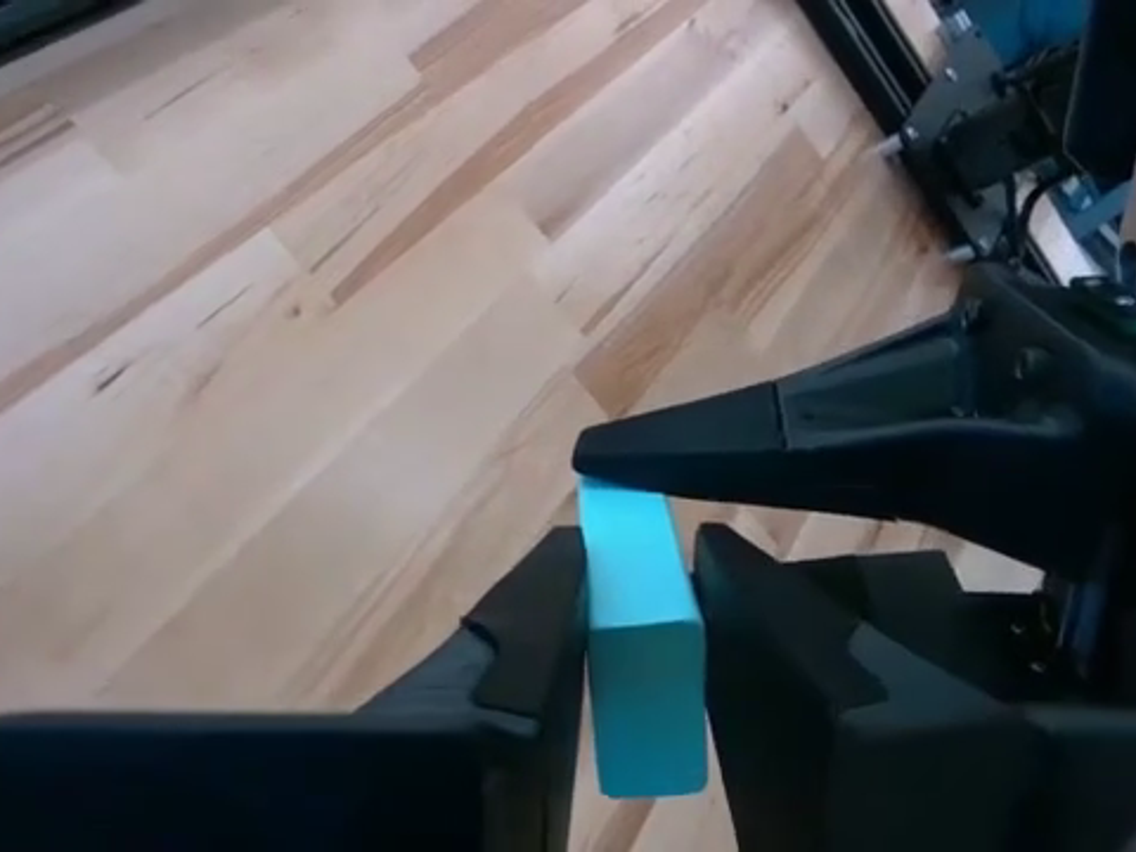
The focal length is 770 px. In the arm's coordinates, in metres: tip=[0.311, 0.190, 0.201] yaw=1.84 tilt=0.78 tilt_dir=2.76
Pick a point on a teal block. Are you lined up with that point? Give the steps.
Teal block: pixel (640, 621)
Spot straight below the gripper: (646, 566)
Offset right in the picture: about -0.010 m
Offset up in the picture: about -0.009 m
Picture right, in the arm's axes = (cos(yaw), sin(yaw)) = (cos(1.84), sin(1.84)) = (-0.266, 0.964)
Picture up, in the arm's axes = (-sin(yaw), cos(yaw)) = (-0.964, -0.266)
Move = offset right * picture right + offset up * picture up = -0.010 * (-0.266, 0.964) + (-0.009) * (-0.964, -0.266) = (0.011, -0.007) m
Target = tip + move = (0.311, 0.190) + (0.011, -0.007) = (0.322, 0.183) m
Distance to move = sqrt(0.011^2 + (-0.007)^2) = 0.013 m
Lined up (within 0.02 m)? 0.013 < 0.02, so yes
